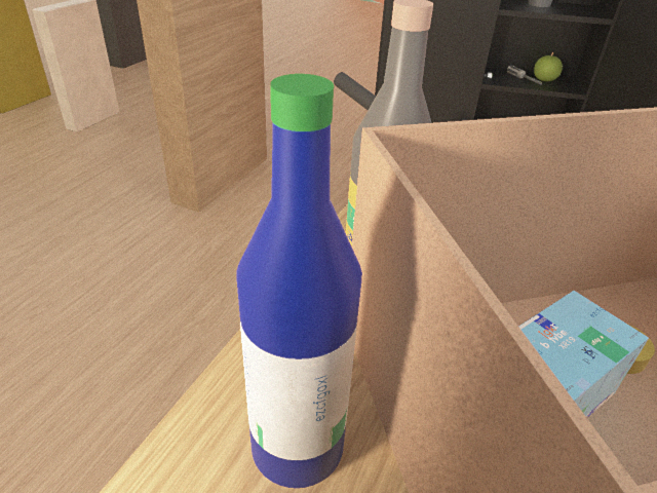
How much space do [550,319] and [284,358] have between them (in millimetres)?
255

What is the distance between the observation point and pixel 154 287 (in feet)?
5.17

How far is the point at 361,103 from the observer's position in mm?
696

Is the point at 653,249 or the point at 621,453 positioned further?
the point at 653,249

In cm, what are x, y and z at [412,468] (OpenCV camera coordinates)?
(6.2, 16.5, 38.0)

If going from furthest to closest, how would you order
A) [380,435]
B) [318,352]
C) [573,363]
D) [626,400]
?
[626,400] → [380,435] → [573,363] → [318,352]

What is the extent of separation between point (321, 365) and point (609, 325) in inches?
10.80

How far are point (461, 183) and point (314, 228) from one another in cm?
22.2

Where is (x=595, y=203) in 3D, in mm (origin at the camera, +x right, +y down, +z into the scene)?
(265, -42, 508)

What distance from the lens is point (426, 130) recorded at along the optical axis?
40.7 cm

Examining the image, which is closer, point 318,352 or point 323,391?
point 318,352

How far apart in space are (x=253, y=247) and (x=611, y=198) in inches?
15.53

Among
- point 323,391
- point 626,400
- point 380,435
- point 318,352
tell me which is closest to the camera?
point 318,352

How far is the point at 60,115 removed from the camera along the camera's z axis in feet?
8.30

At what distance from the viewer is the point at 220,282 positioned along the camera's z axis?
63.15 inches

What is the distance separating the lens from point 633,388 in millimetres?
480

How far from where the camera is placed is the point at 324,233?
274 millimetres

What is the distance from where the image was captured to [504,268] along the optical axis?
20.93 inches

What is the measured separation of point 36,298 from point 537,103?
1.62 m

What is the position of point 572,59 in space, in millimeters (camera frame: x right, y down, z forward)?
(707, -544, 1485)

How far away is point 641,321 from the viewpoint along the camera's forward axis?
1.809ft

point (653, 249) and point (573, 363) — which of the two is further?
point (653, 249)

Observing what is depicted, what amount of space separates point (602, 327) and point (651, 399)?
104 mm
